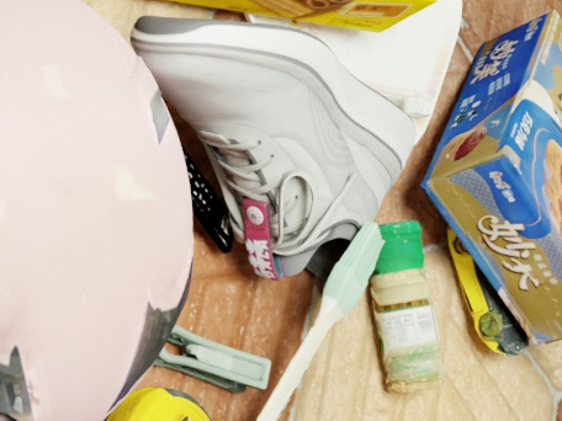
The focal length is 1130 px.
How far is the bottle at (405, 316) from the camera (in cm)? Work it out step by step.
Edges: (389, 223), (416, 390)
Real size parallel to the image plane ≈ 11.3 cm
Apparent size = √((416 − 389)² + (390 − 223)²) = 169 px
Distance from the camera = focal length × real size ÷ apparent size = 1130 × 11.3 ÷ 169 = 75.6 cm
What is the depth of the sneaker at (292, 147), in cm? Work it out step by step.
Edges: (150, 16), (291, 276)
Real size parallel to the image plane ≈ 17.3 cm
Apparent size = √((291 − 150)² + (276 − 16)²) = 296 px
Distance from the camera = focal length × real size ÷ apparent size = 1130 × 17.3 ÷ 296 = 66.0 cm
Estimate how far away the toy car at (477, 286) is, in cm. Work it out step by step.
Edges: (447, 231), (527, 347)
Real size parallel to the image plane ≈ 10.2 cm
Apparent size = √((527 − 447)² + (347 − 231)²) = 141 px
Distance from the camera = focal length × real size ÷ apparent size = 1130 × 10.2 ÷ 141 = 81.7 cm
